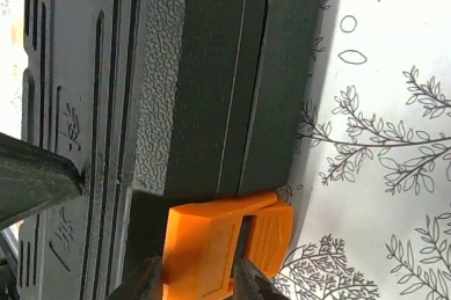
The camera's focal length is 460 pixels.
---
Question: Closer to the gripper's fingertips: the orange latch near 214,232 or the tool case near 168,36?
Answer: orange latch

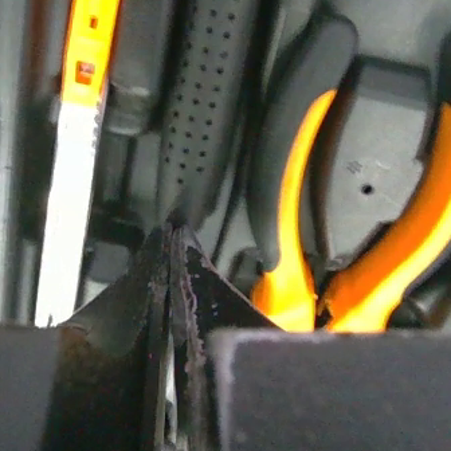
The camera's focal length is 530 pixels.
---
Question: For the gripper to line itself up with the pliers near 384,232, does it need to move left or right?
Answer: right

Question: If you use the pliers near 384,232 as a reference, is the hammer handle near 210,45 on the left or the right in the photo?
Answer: left

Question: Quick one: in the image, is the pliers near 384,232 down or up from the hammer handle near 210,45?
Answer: down

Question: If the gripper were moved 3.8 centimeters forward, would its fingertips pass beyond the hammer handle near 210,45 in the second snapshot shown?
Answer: yes

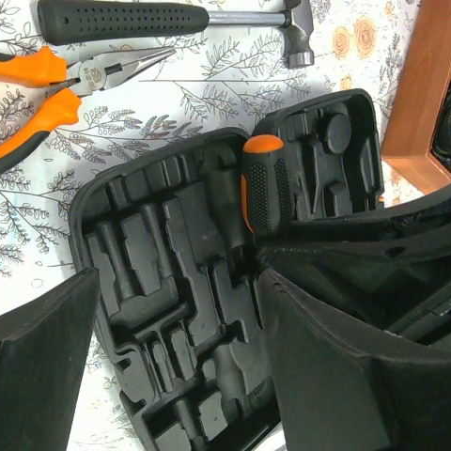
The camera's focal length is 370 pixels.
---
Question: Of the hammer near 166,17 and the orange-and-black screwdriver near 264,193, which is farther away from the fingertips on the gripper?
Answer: hammer

